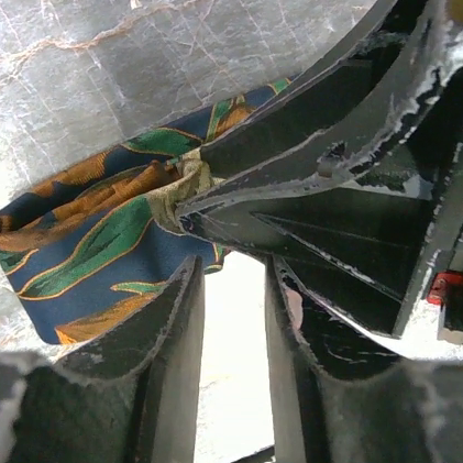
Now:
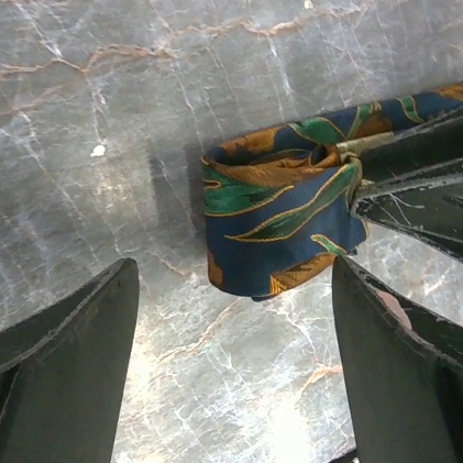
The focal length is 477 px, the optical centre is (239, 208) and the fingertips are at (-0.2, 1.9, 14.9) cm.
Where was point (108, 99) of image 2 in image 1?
out of view
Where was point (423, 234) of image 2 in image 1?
[255, 252]
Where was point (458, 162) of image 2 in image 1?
[245, 175]
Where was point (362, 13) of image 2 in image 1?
out of view
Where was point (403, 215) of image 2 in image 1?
[225, 232]
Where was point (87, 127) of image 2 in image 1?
out of view
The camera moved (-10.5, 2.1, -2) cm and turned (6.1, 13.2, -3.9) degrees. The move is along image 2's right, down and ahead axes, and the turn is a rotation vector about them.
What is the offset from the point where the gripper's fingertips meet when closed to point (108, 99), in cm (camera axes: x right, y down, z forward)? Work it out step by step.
Same point in image 1: out of view, so can't triangulate
Depth by eye ≈ 15.6 cm
Right of the camera = (x − centre x) × depth ÷ focal length = (108 − 239) × 15.6 ÷ 477 = -4.3 cm
Down from the camera = (y − centre y) × depth ÷ focal length = (99 − 208) × 15.6 ÷ 477 = -3.6 cm
From the fingertips = (right, down, depth) − fingertips = (-4.3, -3.6, 15.6) − (-0.2, 1.9, 14.9) = (-4.1, -5.5, 0.7) cm
Would the fingertips close on that exact spot? no
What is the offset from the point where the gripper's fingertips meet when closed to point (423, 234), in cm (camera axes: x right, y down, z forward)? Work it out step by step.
Same point in image 1: (255, 252)
Lens distortion: small
Corrected for the turn = (255, 252) rotated by (-6.1, -13.2, 3.9) degrees = (138, 303)
Shift in x = 138 − 423 = -285 px
Pixels from centre = 138 − 239 = -101 px
Depth = (focal length × move right − pixels from centre × move ahead) ÷ shift = (477 × (-10.5) − (-101) × (-2)) ÷ (-285) = (-5008.5 − 202) ÷ (-285) = -5210.5 ÷ (-285) = 18.3 cm
Right of the camera = (x − centre x) × depth ÷ focal length = (423 − 239) × 18.3 ÷ 477 = 7.1 cm
Down from the camera = (y − centre y) × depth ÷ focal length = (234 − 208) × 18.3 ÷ 477 = 1.0 cm
From the fingertips = (right, down, depth) − fingertips = (7.1, 1.0, 18.3) − (-0.2, 1.9, 14.9) = (7.3, -0.9, 3.4) cm
Would the fingertips close on that exact spot? no
